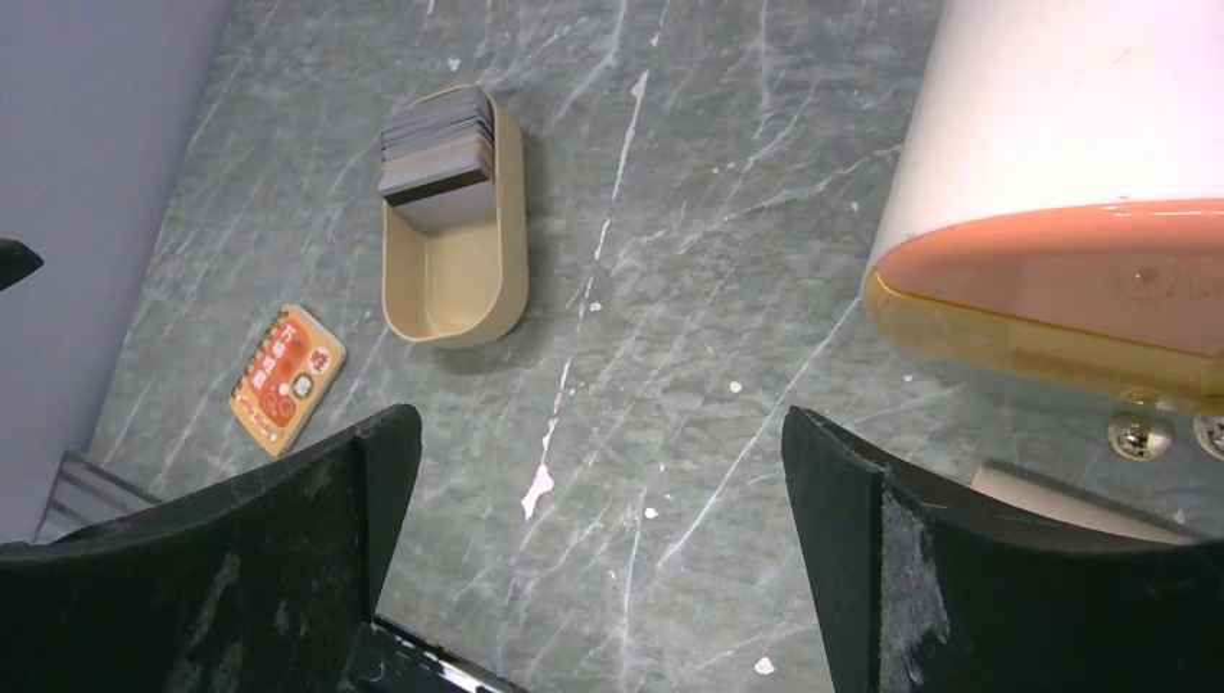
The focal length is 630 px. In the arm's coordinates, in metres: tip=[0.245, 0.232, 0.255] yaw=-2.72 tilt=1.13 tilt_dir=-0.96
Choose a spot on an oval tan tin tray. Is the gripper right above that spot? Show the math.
Oval tan tin tray: pixel (456, 267)
Where the gripper would land: (772, 459)
Gap right in the image: about -0.231 m
Gap up in the image: about 0.149 m
Image right, in the arm's axes = (cos(yaw), sin(yaw)) = (cos(-2.72), sin(-2.72)) = (-0.912, -0.409)
Image up, in the arm's axes = (-sin(yaw), cos(yaw)) = (0.409, -0.912)
Move = gap right * image right + gap up * image up = -0.231 * (-0.912, -0.409) + 0.149 * (0.409, -0.912) = (0.272, -0.041) m
Target = tip + move = (0.245, 0.232) + (0.272, -0.041) = (0.517, 0.191) m
Length of the move = sqrt(0.272^2 + (-0.041)^2) = 0.275 m
Lined up (within 0.02 m)? 0.275 >= 0.02, so no
